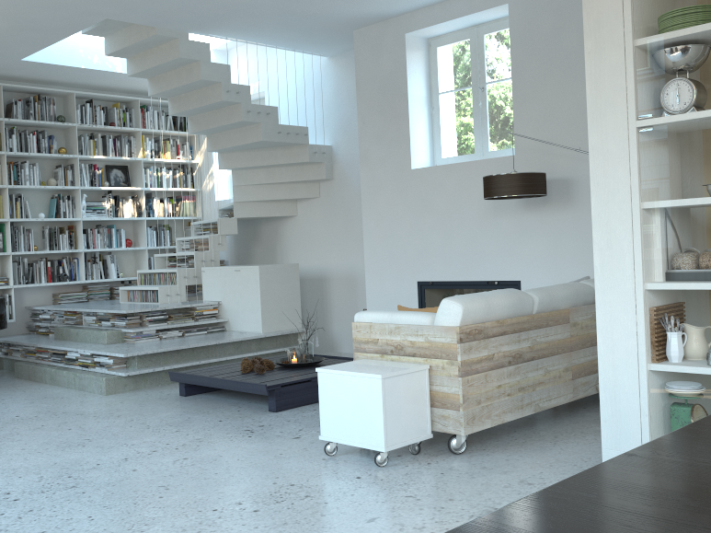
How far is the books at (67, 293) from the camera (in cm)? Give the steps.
Edge pixels: (53, 293), (87, 294)
Actual size: about 40.1 cm
Size in the image = sqrt((87 - 53)^2 + (294 - 293)^2) = 34 px
Focal length: about 820 px
Distance from the camera = focal length * actual size / size in the image = 820 * 40.1 / 34 = 967.1 cm
